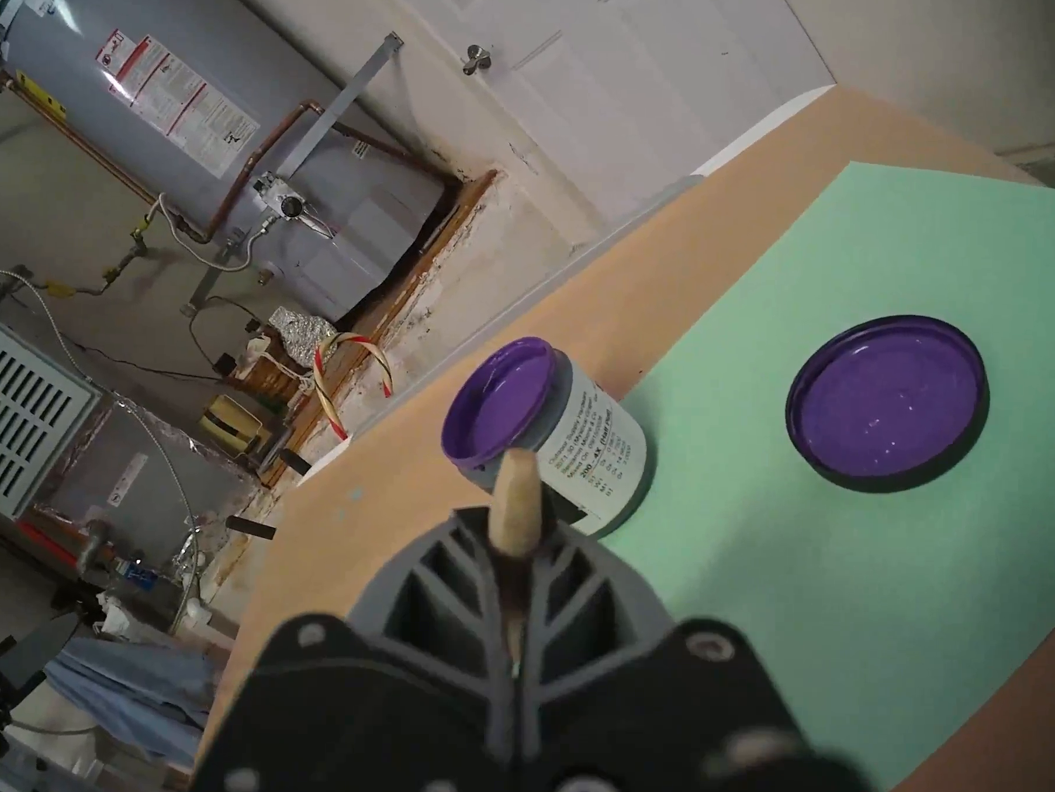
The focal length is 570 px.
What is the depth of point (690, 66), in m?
1.13
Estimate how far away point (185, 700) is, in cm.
102.6
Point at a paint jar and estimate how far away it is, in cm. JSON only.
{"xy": [531, 400], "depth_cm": 24.7}
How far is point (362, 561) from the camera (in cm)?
41.3
